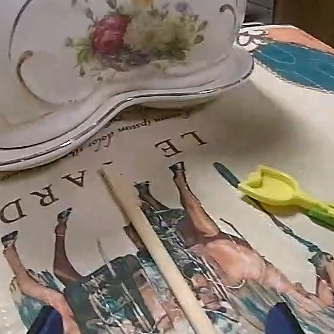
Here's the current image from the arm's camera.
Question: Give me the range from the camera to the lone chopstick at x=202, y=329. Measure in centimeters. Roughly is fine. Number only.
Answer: 12

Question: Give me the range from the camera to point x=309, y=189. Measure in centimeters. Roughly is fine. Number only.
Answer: 17

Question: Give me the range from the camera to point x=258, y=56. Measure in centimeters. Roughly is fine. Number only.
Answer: 28

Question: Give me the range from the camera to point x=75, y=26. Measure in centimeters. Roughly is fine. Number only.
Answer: 14

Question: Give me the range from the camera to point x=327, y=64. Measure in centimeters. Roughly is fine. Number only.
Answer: 27

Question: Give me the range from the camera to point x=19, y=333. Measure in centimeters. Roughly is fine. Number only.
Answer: 12

